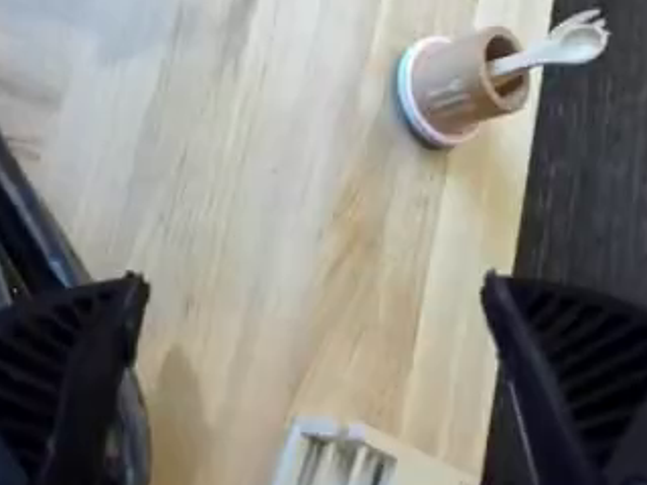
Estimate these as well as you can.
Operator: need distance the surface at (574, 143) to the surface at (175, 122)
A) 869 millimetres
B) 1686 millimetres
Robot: B
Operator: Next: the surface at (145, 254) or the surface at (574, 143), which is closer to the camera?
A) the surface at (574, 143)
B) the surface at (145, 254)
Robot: B
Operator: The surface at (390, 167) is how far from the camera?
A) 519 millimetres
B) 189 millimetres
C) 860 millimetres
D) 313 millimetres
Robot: A
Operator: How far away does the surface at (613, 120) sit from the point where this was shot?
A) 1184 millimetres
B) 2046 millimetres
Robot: B
